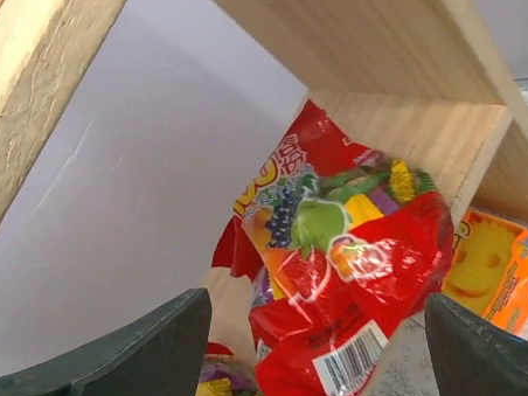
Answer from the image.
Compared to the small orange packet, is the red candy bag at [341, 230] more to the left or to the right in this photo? left
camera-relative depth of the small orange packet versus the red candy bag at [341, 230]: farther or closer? farther
